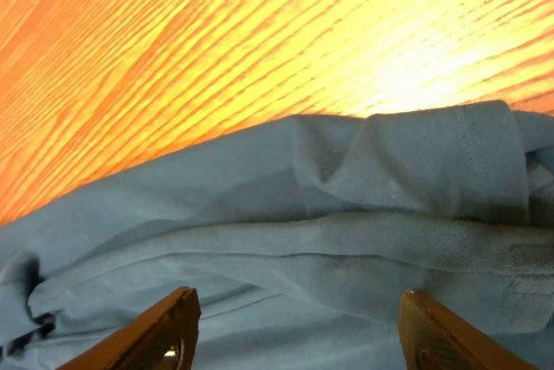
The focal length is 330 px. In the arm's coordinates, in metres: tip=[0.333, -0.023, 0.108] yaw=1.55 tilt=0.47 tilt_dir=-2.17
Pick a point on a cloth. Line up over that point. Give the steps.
Cloth: at (317, 214)
Going straight down, the gripper lands at: (366, 220)
Error right in the image ≈ -0.032 m
Error up in the image ≈ -0.003 m
Image right, in the arm's axes = (cos(yaw), sin(yaw)) = (cos(1.55), sin(1.55)) = (0.021, 1.000)
Image up, in the arm's axes = (-sin(yaw), cos(yaw)) = (-1.000, 0.021)
Move = error right * image right + error up * image up = -0.032 * (0.021, 1.000) + (-0.003) * (-1.000, 0.021) = (0.002, -0.032) m
New position = tip + move = (0.333, -0.023) + (0.002, -0.032) = (0.335, -0.055) m
Distance to move = sqrt(0.002^2 + (-0.032)^2) = 0.032 m
Lined up before moving (within 0.02 m)? 0.032 >= 0.02, so no
